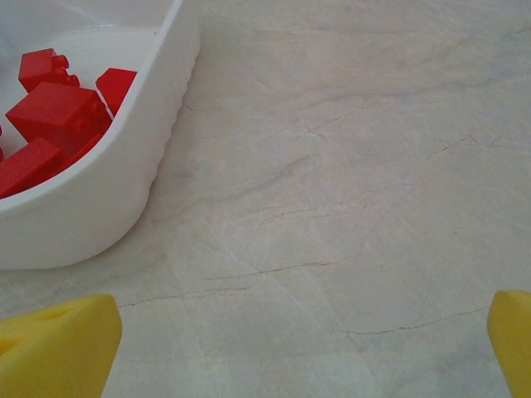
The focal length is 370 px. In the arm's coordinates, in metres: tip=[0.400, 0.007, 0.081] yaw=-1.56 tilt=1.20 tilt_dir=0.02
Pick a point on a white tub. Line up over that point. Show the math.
White tub: pixel (118, 8)
Going straight down, the gripper lands at: (309, 382)
Offset right in the image ≈ -0.152 m
Offset up in the image ≈ 0.272 m
Image right, in the arm's axes = (cos(yaw), sin(yaw)) = (cos(-1.56), sin(-1.56)) = (0.011, -1.000)
Image up, in the arm's axes = (-sin(yaw), cos(yaw)) = (1.000, 0.011)
Move = offset right × image right + offset up × image up = -0.152 × (0.011, -1.000) + 0.272 × (1.000, 0.011) = (0.270, 0.155) m
Target = tip + move = (0.400, 0.007) + (0.270, 0.155) = (0.670, 0.162) m
Distance to move = √(0.270² + 0.155²) = 0.311 m
Already lined up (within 0.02 m)? 0.311 ≥ 0.02, so no
